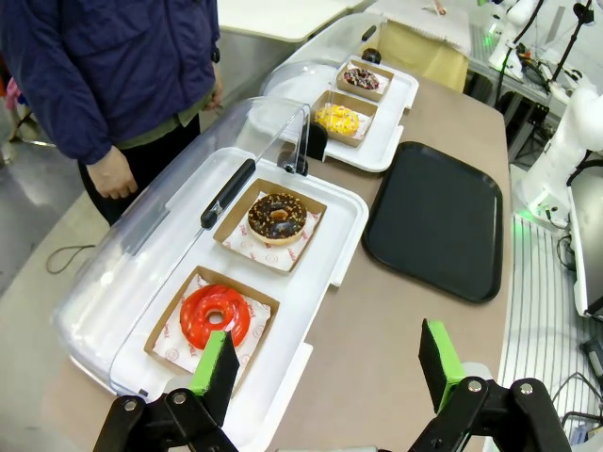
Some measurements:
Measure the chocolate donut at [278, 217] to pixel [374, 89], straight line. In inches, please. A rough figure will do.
19 inches

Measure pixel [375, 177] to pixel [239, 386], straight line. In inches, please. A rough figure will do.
18 inches

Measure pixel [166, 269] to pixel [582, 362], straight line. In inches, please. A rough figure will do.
37 inches

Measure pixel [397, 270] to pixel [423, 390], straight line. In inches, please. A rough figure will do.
8 inches

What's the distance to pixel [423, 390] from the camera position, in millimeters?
430 millimeters

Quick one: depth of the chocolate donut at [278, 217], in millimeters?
535 millimeters

